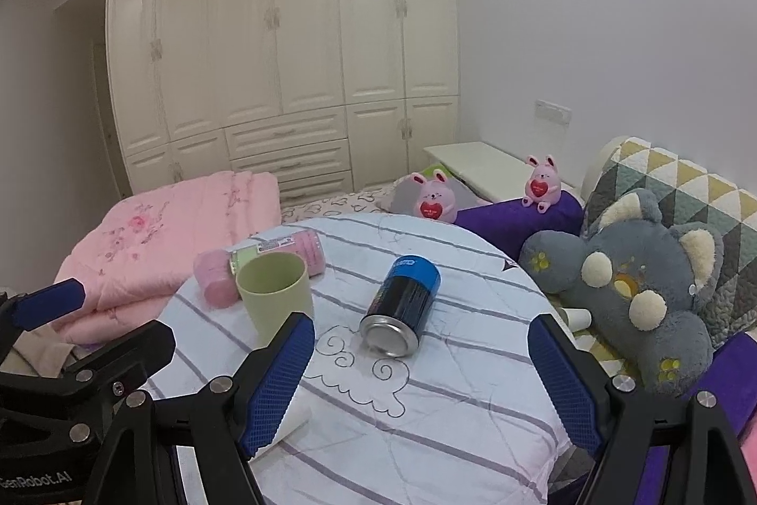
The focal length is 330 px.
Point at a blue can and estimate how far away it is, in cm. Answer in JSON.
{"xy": [393, 323], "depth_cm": 31.1}
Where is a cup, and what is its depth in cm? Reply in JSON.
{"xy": [272, 282], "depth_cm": 34.6}
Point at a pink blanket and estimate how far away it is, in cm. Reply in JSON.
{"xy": [136, 258], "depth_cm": 74.9}
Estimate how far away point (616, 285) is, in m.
0.679
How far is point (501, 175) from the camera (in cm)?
148.9
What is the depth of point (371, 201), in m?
1.674
